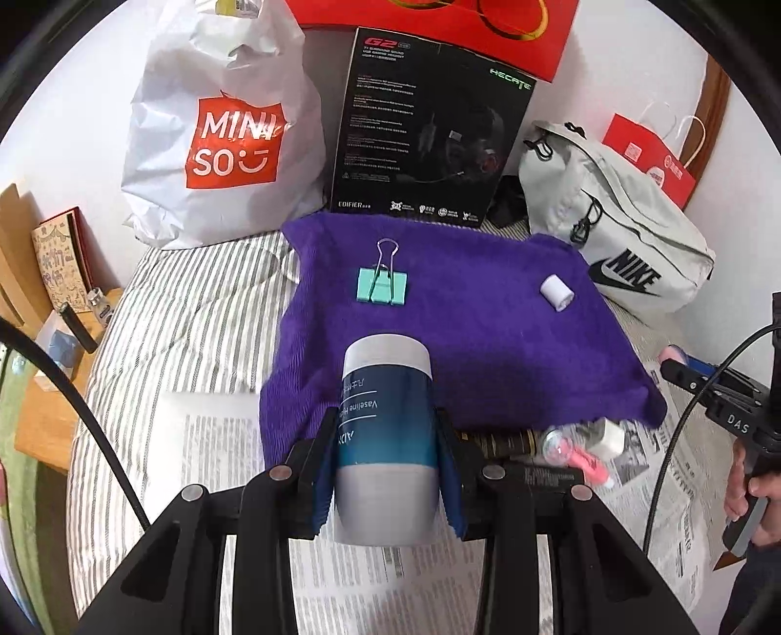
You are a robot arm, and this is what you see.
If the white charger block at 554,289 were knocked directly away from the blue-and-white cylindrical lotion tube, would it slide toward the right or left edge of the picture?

Right.

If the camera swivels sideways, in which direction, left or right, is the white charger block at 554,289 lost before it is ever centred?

Left.

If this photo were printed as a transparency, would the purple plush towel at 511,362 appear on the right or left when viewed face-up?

Right.

